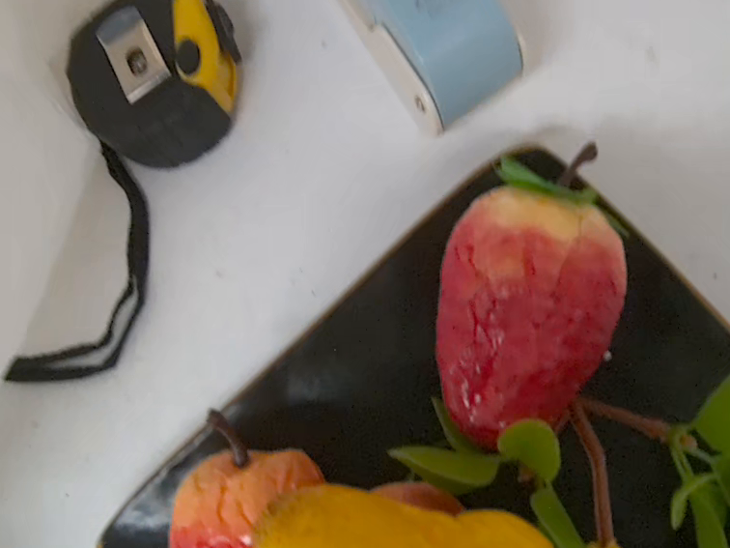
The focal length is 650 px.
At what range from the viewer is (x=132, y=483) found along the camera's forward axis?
9.56 inches

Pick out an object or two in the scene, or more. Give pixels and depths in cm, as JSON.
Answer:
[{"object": "tape measure", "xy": [156, 63], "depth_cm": 24.5}, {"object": "dark square board", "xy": [328, 362], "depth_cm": 22.1}]

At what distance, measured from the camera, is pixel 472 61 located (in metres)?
0.220

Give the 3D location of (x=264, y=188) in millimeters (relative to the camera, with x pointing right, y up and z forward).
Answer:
(-40, 31, 262)

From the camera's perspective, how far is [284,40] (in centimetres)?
27.7

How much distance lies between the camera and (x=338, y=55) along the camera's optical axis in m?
0.271

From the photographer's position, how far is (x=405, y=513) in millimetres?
152

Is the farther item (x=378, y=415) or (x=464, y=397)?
(x=378, y=415)

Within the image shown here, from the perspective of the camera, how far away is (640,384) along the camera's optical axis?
0.668ft

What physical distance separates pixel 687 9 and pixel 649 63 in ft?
0.082

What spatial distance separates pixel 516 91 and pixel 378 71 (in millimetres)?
55

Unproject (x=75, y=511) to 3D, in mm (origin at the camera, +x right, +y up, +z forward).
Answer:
(-110, -85, 244)

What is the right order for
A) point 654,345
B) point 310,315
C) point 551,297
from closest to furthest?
point 551,297
point 654,345
point 310,315

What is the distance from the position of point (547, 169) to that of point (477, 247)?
0.051m

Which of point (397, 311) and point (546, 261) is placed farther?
point (397, 311)

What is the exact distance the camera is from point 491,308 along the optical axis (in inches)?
7.22

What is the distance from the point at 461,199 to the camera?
0.228 m

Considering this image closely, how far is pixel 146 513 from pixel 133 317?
7.3 cm
